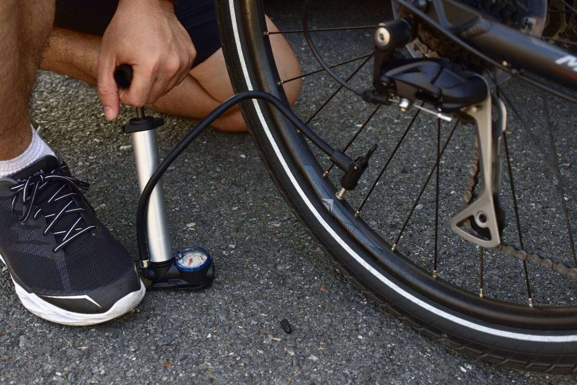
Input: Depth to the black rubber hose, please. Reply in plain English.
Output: The black rubber hose sits about 39.3 inches away.
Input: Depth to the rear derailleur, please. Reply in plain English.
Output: The rear derailleur sits about 32.9 inches away.
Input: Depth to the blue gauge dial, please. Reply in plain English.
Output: The blue gauge dial sits about 41.6 inches away.
